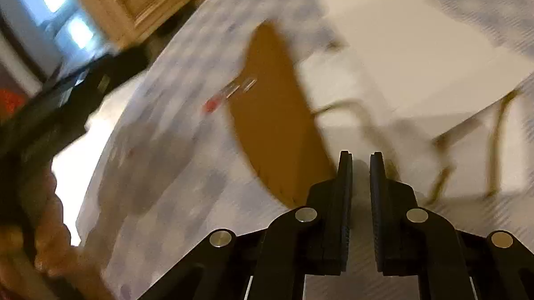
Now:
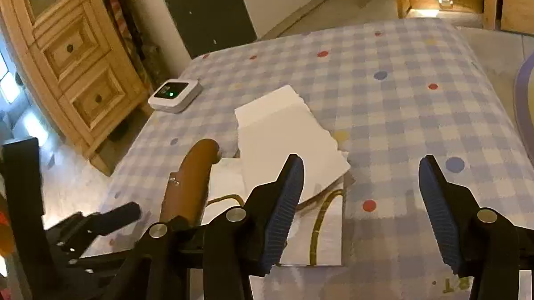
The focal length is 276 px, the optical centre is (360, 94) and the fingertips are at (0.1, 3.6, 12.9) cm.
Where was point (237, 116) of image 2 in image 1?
[324, 1]
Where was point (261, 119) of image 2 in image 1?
[362, 4]
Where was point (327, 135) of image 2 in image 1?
[474, 31]
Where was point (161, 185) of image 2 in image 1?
[209, 79]
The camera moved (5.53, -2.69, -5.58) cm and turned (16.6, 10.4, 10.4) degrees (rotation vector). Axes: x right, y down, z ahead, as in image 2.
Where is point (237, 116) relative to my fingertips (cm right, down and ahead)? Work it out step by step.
In image 1: (324, 1)
Lens distortion: too large to triangulate
Depth ≈ 28.3 cm
Right of the camera ≈ -13.6 cm
Down from the camera ≈ 2.4 cm
From the fingertips = (right, down, depth) − fingertips = (-13.6, 2.4, 28.3) − (0.1, 3.6, 12.9) = (-13.7, -1.2, 15.4) cm
Between the fingers? no
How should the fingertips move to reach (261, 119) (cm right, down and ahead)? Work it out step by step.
In image 1: (362, 4)
Lens distortion: too large to triangulate
Depth ≈ 27.2 cm
Right of the camera ≈ -10.2 cm
Down from the camera ≈ 2.5 cm
From the fingertips = (right, down, depth) − fingertips = (-10.2, 2.5, 27.2) − (0.1, 3.6, 12.9) = (-10.3, -1.1, 14.3) cm
Between the fingers? no
